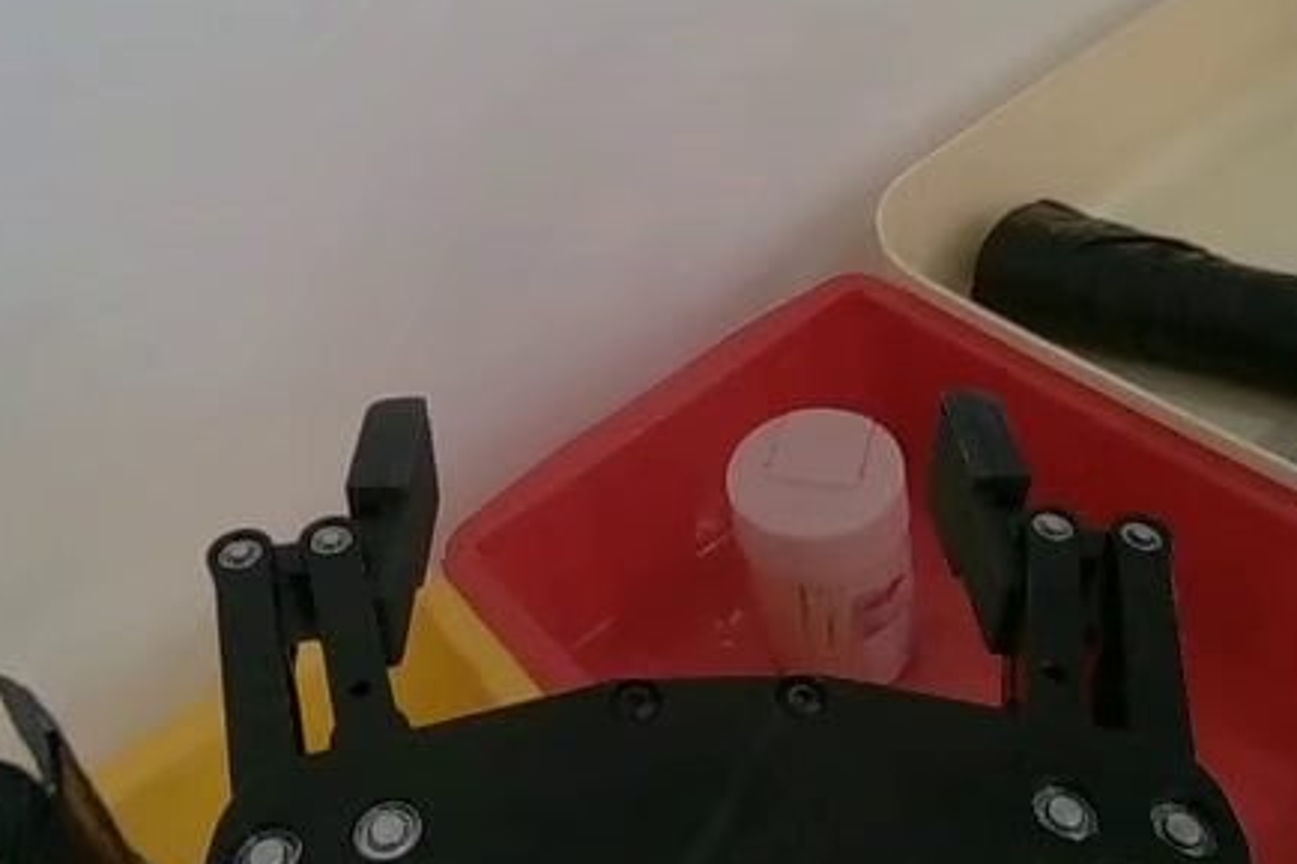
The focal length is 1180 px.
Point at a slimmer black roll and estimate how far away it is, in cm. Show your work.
Location: (1107, 288)
Endpoints: (1199, 371), (1228, 261)
Size in the image = sqrt((1228 - 1199)**2 + (371 - 261)**2) = 114 px
Real size ~ 4.0 cm
Distance from the camera = focal length * real size / size in the image = 1180 * 4.0 / 114 = 41.4 cm
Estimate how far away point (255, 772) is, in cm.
11.9
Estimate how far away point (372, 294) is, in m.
0.35
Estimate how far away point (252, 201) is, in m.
0.32
